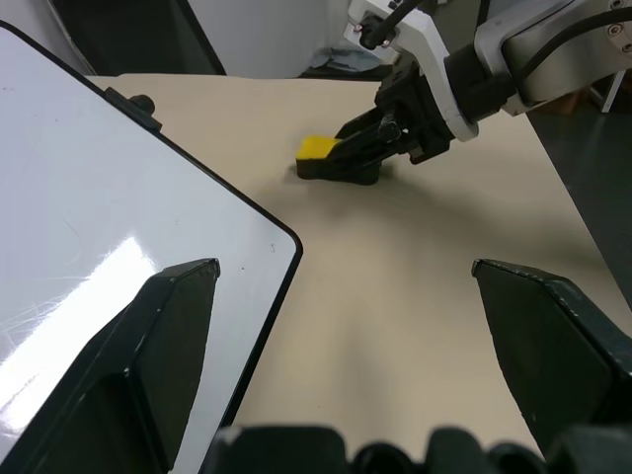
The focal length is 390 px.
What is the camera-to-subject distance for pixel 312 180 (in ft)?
1.236

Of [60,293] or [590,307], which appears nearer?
[590,307]

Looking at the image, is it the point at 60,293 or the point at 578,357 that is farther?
the point at 60,293

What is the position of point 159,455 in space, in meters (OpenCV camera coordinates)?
(-0.027, 0.037, 0.066)

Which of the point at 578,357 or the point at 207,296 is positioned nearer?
the point at 578,357

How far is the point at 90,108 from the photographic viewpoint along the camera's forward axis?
174mm

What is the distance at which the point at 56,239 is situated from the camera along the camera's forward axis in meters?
0.139

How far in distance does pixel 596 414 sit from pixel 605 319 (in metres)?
0.016

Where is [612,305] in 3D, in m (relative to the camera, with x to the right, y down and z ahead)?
(0.193, 0.044, 0.251)

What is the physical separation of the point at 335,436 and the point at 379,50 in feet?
0.818

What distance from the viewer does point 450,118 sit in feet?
0.880

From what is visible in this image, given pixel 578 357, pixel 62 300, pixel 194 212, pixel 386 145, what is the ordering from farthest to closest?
pixel 386 145 → pixel 194 212 → pixel 62 300 → pixel 578 357

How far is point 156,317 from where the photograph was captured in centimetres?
6.5

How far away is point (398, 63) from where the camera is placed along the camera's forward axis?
0.920 feet

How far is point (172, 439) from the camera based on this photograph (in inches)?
2.75

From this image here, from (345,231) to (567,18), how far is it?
0.647ft

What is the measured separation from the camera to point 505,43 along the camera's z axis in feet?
0.795

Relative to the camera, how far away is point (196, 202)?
18.7cm

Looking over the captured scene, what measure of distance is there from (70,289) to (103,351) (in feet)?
0.296

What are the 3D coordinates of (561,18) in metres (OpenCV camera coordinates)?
(0.143, -0.129, 0.225)

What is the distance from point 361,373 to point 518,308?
0.148 metres

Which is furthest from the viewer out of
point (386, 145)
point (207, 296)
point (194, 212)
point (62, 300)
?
point (386, 145)

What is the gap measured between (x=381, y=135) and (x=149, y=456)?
0.849ft
